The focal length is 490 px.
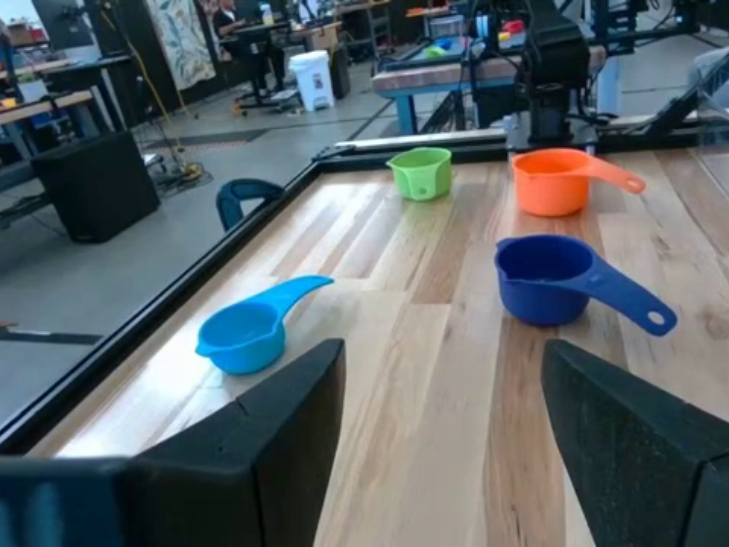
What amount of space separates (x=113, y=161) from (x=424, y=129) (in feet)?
7.634

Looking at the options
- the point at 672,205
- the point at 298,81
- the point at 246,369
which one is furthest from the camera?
the point at 298,81

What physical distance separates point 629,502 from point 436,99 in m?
2.372

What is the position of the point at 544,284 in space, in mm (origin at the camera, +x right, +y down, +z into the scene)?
(130, 8, 345)

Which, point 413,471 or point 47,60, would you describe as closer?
point 413,471

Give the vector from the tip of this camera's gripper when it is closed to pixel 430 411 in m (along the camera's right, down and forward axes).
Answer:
(0.025, 0.071, 0.215)

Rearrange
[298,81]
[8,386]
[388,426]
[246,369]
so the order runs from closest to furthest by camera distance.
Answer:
[388,426], [246,369], [8,386], [298,81]

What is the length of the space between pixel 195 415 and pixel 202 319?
0.138 meters

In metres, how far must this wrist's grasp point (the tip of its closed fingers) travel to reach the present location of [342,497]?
0.206

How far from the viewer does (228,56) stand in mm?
5490

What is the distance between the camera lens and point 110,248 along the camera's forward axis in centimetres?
319.6

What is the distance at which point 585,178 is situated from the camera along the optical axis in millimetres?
509

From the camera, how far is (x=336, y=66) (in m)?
5.309

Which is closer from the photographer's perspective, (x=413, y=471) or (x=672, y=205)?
(x=413, y=471)

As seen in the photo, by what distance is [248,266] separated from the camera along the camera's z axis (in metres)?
0.574

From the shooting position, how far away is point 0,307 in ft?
8.925

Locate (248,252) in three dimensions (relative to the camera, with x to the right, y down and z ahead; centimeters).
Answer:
(-13.9, -2.5, 60.9)

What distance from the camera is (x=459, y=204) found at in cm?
61.4

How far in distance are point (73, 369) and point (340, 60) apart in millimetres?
5407

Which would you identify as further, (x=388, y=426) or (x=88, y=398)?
(x=88, y=398)

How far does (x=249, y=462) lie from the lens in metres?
0.058

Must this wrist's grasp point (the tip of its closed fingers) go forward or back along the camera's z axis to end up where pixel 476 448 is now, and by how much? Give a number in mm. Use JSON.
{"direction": "forward", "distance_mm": 180}

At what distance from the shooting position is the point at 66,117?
11.790 ft

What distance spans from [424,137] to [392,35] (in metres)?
4.852

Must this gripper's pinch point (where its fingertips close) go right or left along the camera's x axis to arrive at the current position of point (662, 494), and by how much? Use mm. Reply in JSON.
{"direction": "right", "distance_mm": 21}

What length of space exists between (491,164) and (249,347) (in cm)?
48.9

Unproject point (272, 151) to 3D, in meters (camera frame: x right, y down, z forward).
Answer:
(-0.768, -1.035, 4.253)
